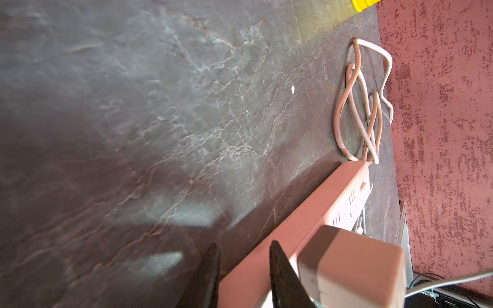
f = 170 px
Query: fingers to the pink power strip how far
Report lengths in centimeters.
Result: ~8.8 centimetres
